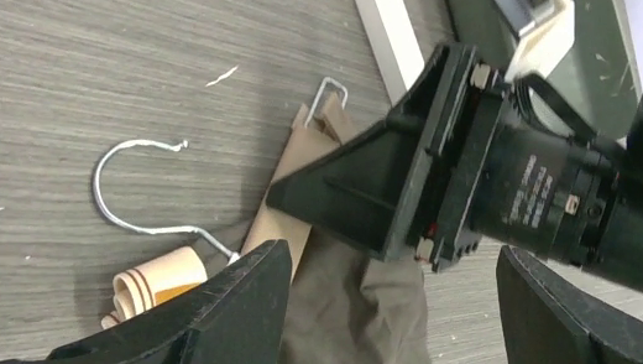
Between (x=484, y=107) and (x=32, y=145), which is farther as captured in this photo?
(x=32, y=145)

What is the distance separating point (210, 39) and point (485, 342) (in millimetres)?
288

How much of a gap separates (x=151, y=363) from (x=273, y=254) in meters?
0.064

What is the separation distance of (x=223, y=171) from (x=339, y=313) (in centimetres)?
10.1

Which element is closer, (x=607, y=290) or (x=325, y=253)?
(x=325, y=253)

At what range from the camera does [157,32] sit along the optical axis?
0.961ft

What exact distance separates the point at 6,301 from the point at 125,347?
0.178m

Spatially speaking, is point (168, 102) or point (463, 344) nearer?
point (168, 102)

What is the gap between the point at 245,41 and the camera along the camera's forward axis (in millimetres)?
325

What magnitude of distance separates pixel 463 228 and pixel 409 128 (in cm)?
5.0

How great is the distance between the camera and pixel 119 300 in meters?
0.247

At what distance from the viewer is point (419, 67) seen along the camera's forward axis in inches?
15.31

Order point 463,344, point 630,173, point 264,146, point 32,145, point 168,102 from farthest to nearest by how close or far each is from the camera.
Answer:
point 463,344 → point 264,146 → point 168,102 → point 32,145 → point 630,173

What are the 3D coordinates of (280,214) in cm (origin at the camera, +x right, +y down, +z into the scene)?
(-2.1, 1.8, 29.2)

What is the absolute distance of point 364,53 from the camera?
385 millimetres

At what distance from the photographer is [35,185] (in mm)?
243

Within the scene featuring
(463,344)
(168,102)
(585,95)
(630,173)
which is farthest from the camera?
(585,95)

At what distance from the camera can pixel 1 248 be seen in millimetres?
231

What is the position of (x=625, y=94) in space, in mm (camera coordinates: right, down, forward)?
(337, -98, 552)

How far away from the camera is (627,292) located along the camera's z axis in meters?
0.564

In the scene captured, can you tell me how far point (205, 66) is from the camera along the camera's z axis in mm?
305

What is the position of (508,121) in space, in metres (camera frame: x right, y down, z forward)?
(0.086, -0.028, 0.237)
